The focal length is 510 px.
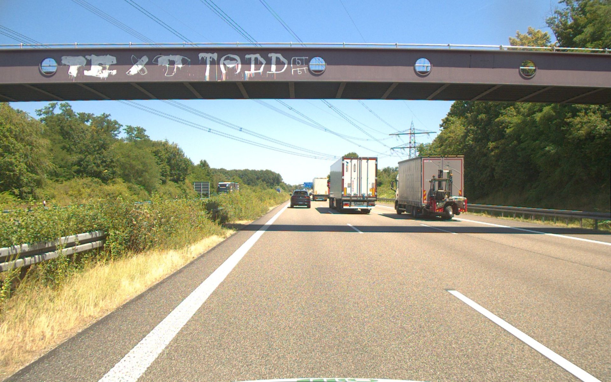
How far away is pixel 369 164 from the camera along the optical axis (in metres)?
36.6

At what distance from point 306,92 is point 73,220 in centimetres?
1364

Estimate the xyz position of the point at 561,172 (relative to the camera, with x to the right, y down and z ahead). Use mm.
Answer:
(17334, -1009, 35541)

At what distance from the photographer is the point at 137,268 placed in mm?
8950

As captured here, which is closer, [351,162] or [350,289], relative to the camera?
[350,289]

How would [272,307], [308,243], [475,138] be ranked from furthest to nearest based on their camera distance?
1. [475,138]
2. [308,243]
3. [272,307]

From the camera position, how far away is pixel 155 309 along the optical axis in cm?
672

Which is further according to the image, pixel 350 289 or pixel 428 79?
pixel 428 79

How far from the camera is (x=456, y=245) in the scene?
15.6 m

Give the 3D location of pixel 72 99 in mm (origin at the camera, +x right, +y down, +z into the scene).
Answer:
(-10336, -3648, 22300)

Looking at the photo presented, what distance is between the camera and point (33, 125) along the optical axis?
5801cm

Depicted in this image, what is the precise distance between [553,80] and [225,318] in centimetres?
1760

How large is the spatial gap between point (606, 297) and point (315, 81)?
44.1ft

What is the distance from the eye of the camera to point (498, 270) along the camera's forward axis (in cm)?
1051

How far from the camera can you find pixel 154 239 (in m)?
12.5

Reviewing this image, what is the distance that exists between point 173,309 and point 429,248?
30.8 feet

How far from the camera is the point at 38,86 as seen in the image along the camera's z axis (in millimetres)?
19404

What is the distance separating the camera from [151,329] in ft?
19.2

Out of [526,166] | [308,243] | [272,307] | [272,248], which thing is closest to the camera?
[272,307]

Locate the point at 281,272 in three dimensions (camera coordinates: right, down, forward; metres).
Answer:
(-0.56, 1.55, 9.93)

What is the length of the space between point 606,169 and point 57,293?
32.8 meters

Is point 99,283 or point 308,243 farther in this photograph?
point 308,243

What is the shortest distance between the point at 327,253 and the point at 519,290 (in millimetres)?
5490
